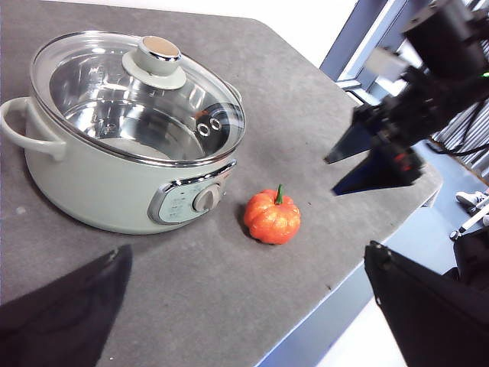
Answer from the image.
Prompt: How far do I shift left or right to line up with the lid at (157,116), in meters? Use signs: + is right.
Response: -0.129

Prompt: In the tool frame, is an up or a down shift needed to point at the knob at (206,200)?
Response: down

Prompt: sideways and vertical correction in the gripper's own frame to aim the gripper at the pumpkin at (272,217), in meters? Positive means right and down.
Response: +0.031, +0.141

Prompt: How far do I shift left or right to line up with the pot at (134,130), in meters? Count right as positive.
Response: -0.166

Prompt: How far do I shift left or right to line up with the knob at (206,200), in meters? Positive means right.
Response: -0.050

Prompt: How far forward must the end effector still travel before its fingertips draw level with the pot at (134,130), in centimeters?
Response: 38.3

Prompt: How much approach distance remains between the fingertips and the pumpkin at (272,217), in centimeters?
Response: 32.1

